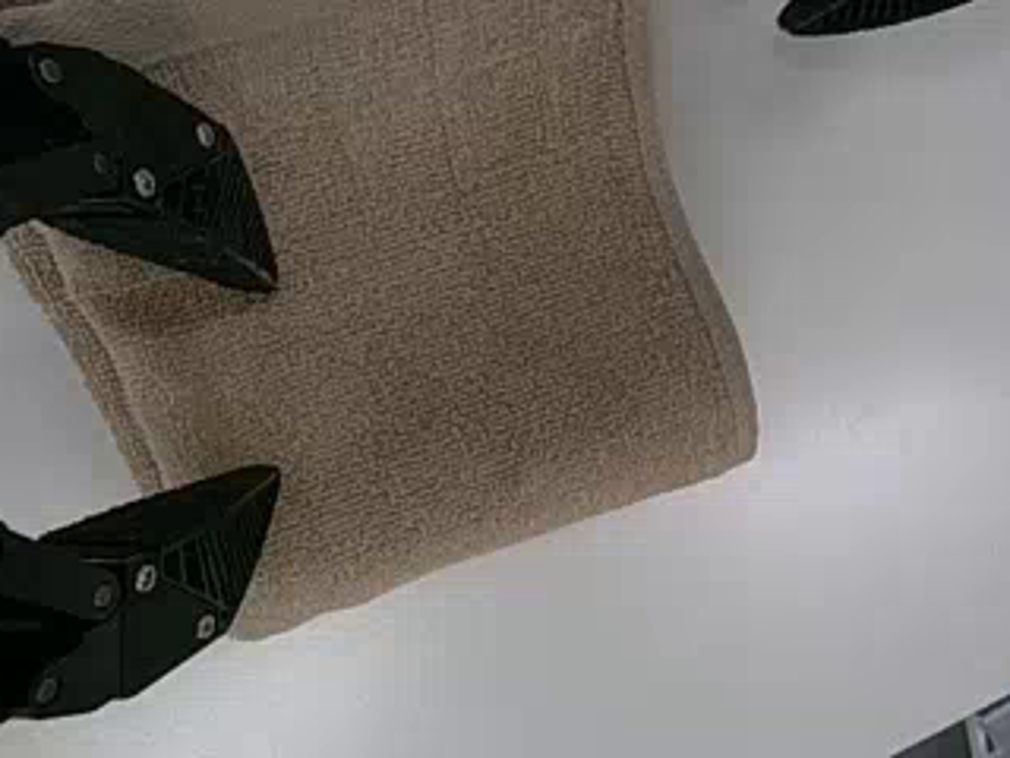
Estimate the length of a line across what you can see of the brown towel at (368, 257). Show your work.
Actual size ≈ 18.6 cm
Endpoints: (66, 341), (663, 176)
Size in pixels = √((663 - 66)² + (341 - 176)²) = 619 px
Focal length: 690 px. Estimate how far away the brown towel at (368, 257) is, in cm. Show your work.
Distance from the camera = focal length · actual size / size in pixels = 690 · 18.6 / 619 = 20.7 cm
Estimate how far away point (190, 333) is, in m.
0.199
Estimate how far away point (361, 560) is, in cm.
20.5
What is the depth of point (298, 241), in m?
0.204
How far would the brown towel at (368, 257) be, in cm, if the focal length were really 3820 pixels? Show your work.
Distance from the camera = focal length · actual size / size in pixels = 3820 · 18.6 / 619 = 114.8 cm
